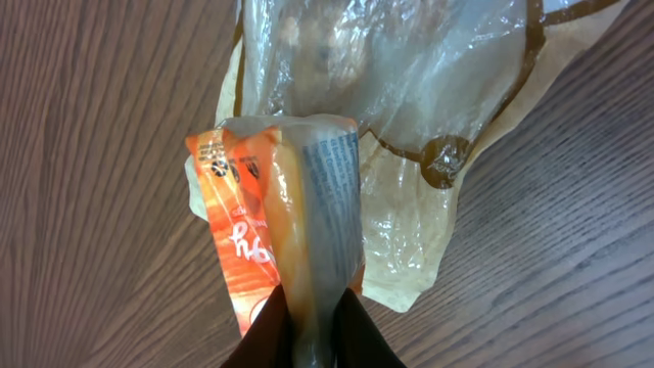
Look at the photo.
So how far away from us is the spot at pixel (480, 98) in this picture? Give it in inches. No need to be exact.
5 inches
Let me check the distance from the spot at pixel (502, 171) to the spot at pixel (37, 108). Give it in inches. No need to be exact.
12 inches
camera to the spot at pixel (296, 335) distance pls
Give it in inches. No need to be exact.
3 inches
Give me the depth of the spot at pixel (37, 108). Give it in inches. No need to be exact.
9 inches
